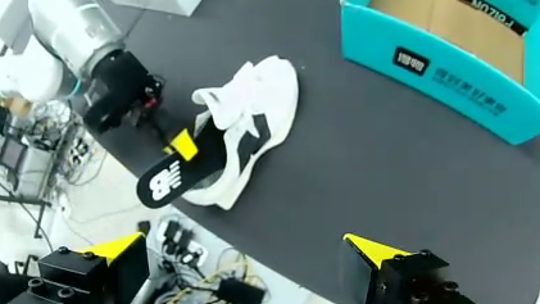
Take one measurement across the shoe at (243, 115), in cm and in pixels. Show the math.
Actual size ~ 23.1 cm
Opposite edges: (235, 201), (248, 63)
Apparent size = sqrt((248 - 235)**2 + (201 - 63)**2) = 139 px
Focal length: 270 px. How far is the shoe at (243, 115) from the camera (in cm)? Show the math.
Depth = focal length * actual size / apparent size = 270 * 23.1 / 139 = 44.9 cm
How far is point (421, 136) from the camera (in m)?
0.399
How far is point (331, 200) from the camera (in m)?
0.428
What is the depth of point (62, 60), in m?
0.355
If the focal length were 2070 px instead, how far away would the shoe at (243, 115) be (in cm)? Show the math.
Depth = focal length * actual size / apparent size = 2070 * 23.1 / 139 = 344.0 cm
